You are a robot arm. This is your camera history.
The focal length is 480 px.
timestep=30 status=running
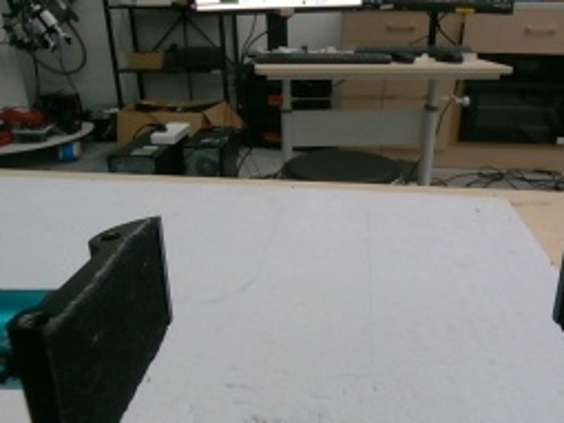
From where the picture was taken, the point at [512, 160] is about 8.4 ft away.
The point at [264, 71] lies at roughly 4.8 ft from the camera.
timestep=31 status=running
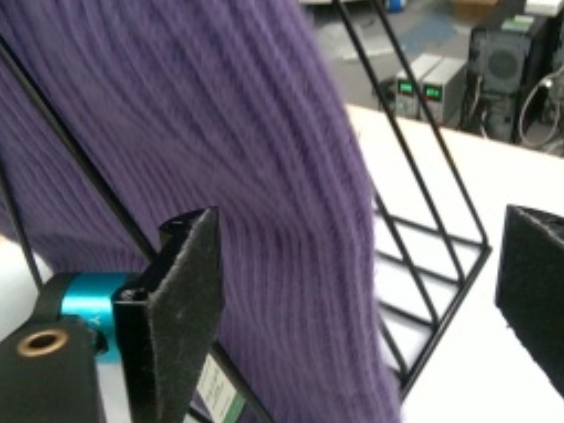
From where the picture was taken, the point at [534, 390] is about 0.6 ft away.
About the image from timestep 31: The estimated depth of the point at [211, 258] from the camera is 0.3 ft.
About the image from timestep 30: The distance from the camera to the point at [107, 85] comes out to 11.0 ft.
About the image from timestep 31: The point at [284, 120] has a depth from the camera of 0.3 ft.
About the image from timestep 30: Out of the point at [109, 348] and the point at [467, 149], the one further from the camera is the point at [467, 149].
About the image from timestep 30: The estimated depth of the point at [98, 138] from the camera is 10.6 ft.
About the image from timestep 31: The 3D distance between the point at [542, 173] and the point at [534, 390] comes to 0.6 ft.
